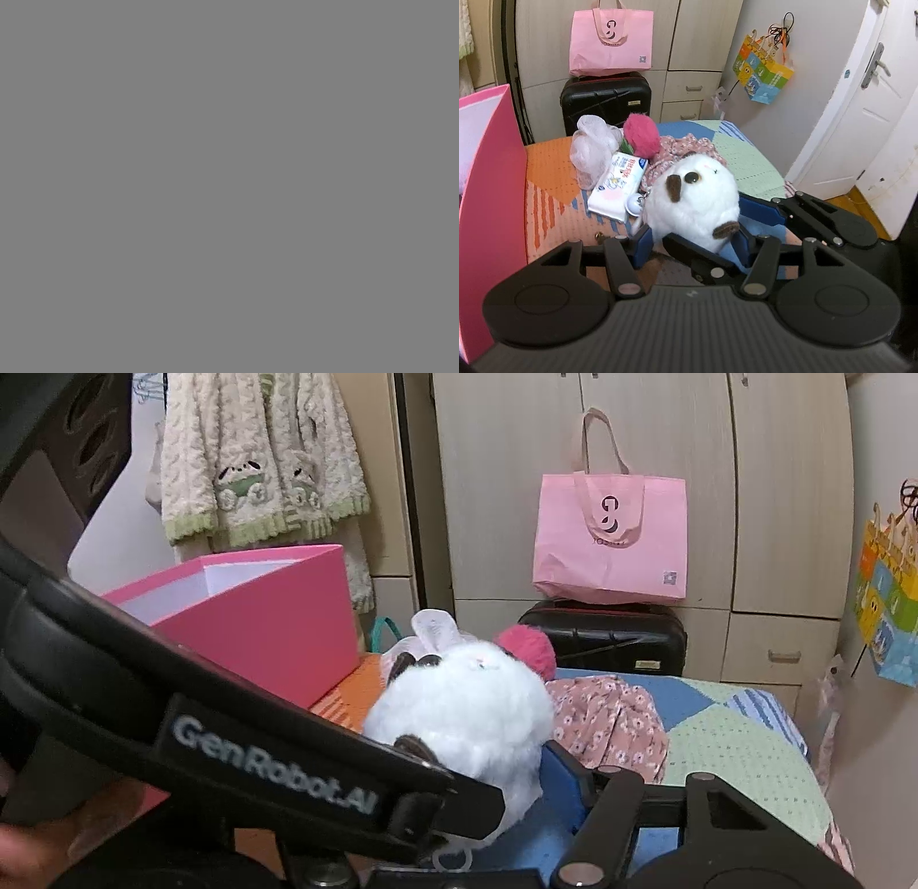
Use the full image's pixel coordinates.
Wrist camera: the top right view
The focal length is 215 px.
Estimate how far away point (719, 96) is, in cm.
110.5
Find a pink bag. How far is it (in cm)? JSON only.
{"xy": [611, 40], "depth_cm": 61.6}
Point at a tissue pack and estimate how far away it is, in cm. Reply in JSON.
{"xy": [619, 184], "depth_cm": 20.7}
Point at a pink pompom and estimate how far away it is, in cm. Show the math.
Position in the image: (640, 136)
Edges: (628, 143), (656, 126)
Span in pixels = √((656 - 628)² + (143 - 126)²) = 33 px
Physical span ≈ 3.7 cm
Depth = focal length × physical span / span in pixels = 215 × 3.7 / 33 = 24.1 cm
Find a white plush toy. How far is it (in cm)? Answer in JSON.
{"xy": [697, 198], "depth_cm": 12.8}
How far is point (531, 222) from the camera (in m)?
0.171
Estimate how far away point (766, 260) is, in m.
0.077
